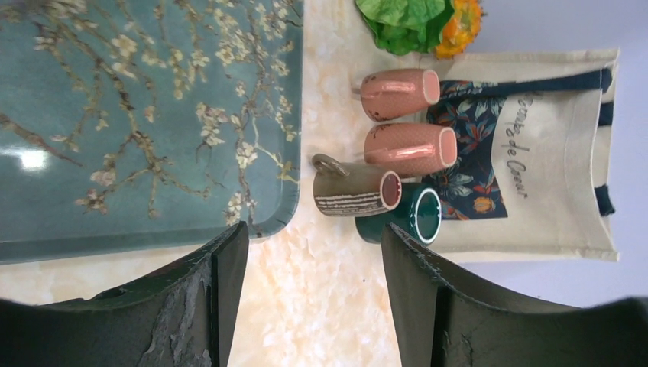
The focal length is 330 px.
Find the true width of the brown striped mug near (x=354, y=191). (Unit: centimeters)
5.8 cm
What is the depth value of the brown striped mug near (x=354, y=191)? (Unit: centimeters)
35.3 cm
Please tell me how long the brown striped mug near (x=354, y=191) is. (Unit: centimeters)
10.0 cm
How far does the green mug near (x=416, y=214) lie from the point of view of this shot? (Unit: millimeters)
408 mm
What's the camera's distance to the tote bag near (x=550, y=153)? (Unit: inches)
14.2 in
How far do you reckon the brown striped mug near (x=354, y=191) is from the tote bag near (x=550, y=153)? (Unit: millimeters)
222 mm
